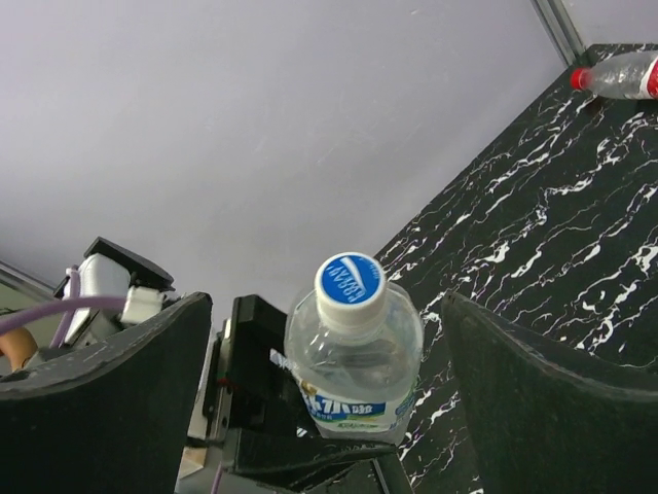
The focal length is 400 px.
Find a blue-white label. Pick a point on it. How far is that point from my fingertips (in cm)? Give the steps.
Where the fingertips would meet: at (328, 304), depth ≈ 14.9 cm
Blue-white label: at (353, 277), depth ≈ 16.6 cm
Ahead = object depth − fingertip depth = 16.6 − 14.9 = 1.7 cm
Right of the fingertips ≈ 1.0 cm
Down from the fingertips ≈ -0.9 cm
Total distance = √(ahead² + right² + down²) = √(1.7² + 1.0² + (-0.9)²) = 2.2 cm
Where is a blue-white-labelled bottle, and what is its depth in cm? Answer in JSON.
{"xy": [355, 326], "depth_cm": 16.6}
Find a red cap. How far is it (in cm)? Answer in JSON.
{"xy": [579, 81], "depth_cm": 65.4}
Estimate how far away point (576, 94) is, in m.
0.699
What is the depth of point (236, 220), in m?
0.797
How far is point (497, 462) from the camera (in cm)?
9.7
